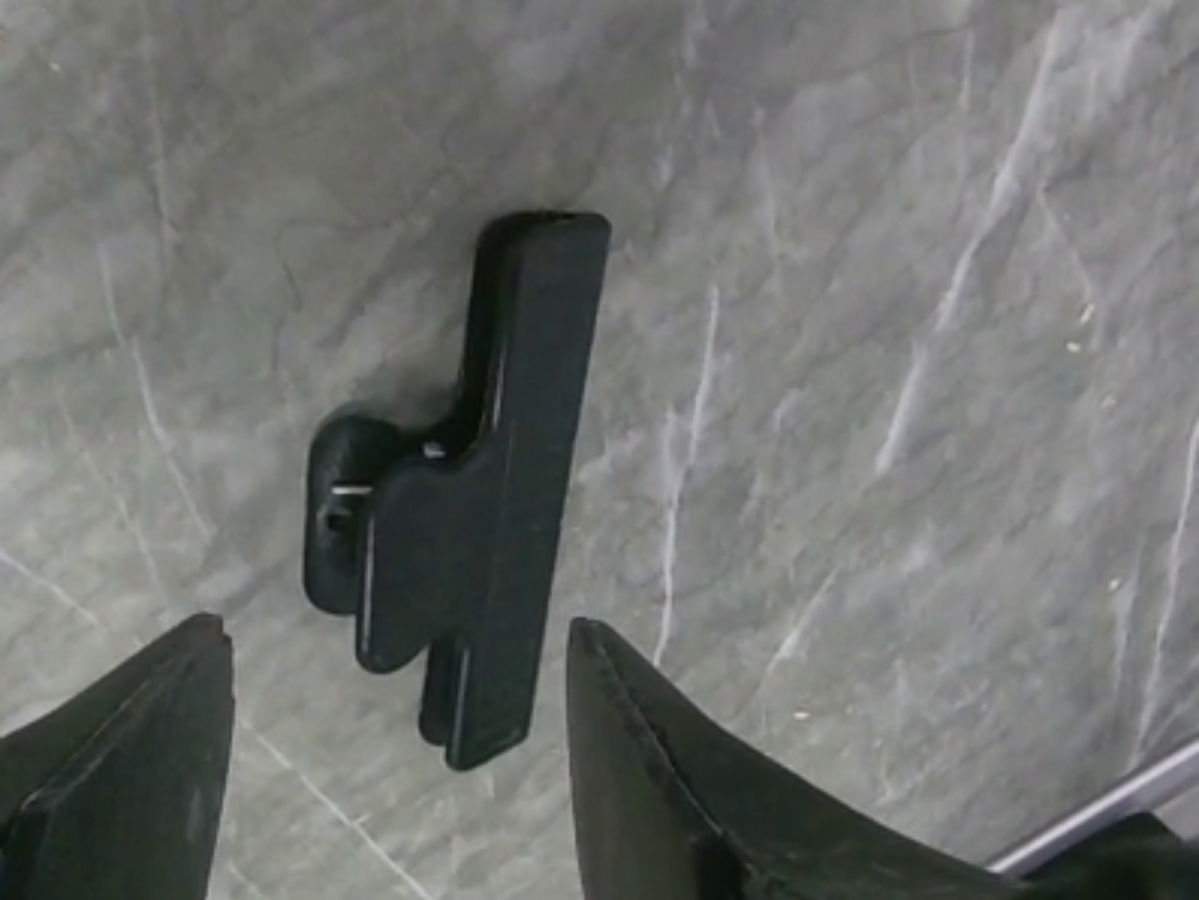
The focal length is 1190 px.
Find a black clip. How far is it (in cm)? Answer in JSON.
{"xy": [492, 440], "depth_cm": 18.2}
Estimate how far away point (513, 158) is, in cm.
17.2
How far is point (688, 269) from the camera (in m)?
0.190
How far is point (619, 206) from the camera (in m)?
0.181
